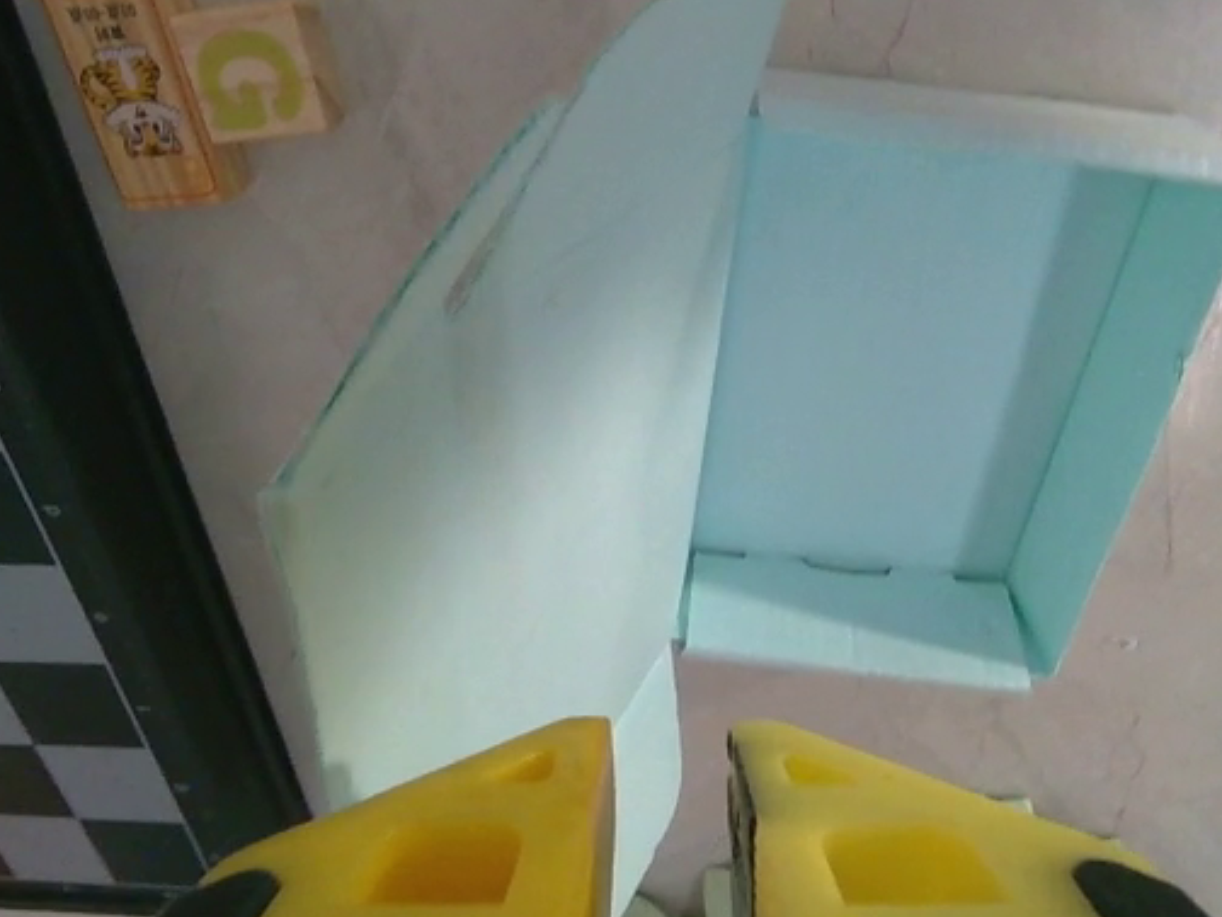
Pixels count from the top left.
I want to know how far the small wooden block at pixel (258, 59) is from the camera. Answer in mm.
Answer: Estimated at 217 mm.
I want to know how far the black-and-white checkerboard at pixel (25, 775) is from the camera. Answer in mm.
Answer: Estimated at 325 mm.
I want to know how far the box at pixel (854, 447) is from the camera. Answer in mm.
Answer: Estimated at 275 mm.
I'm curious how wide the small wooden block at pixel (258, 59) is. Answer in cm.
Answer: Something like 3 cm.
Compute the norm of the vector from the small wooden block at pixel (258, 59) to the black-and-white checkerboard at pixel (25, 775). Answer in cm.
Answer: Around 26 cm.
